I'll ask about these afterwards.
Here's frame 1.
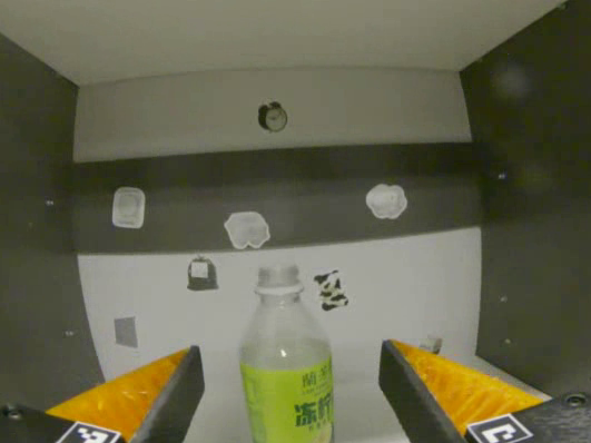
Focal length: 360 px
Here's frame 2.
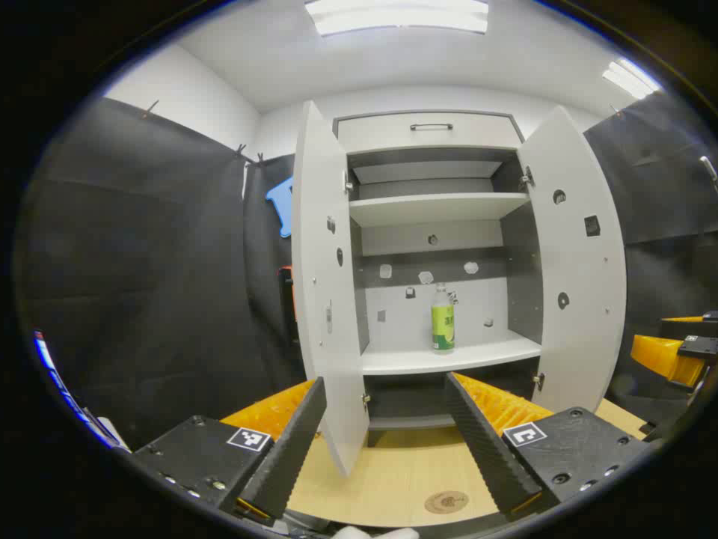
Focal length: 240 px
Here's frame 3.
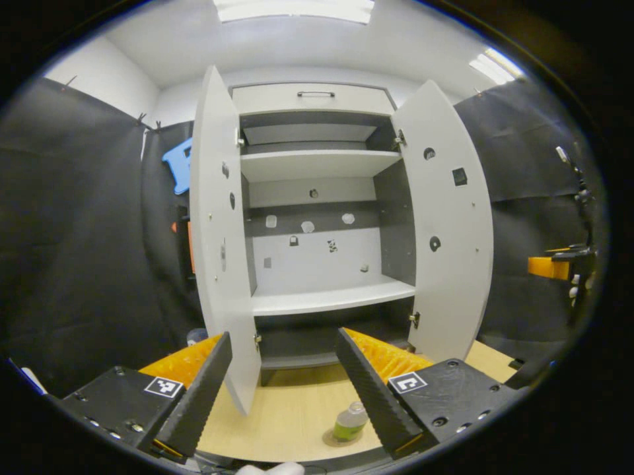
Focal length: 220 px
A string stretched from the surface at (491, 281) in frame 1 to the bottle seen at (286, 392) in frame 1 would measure 303 millimeters.
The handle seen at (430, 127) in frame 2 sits 489 millimeters from the camera.
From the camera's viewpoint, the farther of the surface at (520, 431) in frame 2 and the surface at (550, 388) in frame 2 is the surface at (550, 388) in frame 2.
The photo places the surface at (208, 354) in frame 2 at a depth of 718 millimeters.
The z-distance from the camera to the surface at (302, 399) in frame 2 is 118 millimeters.
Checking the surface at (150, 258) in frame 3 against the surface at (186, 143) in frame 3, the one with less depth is the surface at (150, 258) in frame 3.
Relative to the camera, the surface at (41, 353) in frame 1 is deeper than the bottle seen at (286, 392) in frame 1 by 46 millimeters.
